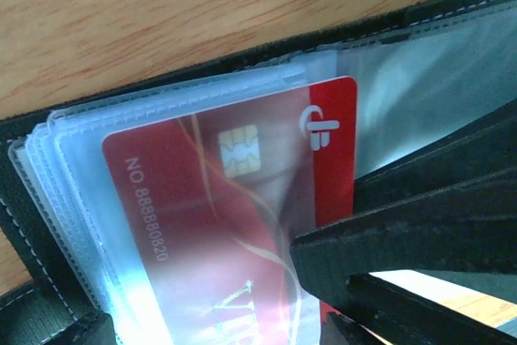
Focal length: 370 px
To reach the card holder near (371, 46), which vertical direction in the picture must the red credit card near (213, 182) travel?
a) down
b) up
b)
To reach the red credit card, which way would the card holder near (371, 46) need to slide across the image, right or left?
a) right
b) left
b)
